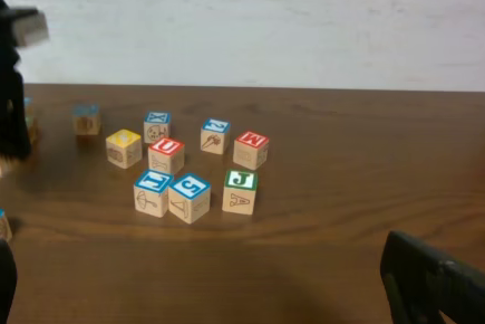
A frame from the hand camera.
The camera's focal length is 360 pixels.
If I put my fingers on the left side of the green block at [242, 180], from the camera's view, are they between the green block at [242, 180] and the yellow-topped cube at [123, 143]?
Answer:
Yes.
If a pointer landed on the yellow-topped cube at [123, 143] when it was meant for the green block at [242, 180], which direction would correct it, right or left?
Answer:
Right.
